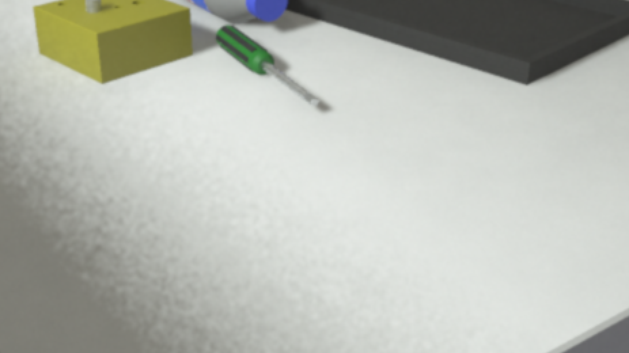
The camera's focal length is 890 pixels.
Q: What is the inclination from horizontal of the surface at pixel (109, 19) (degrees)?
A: Around 0 degrees
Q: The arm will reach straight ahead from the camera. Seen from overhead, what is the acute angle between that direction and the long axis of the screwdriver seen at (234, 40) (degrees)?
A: Around 29 degrees
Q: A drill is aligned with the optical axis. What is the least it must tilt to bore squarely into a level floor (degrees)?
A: Around 62 degrees
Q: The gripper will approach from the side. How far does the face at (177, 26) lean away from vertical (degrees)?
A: Around 0 degrees
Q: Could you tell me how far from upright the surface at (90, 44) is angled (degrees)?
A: Around 0 degrees
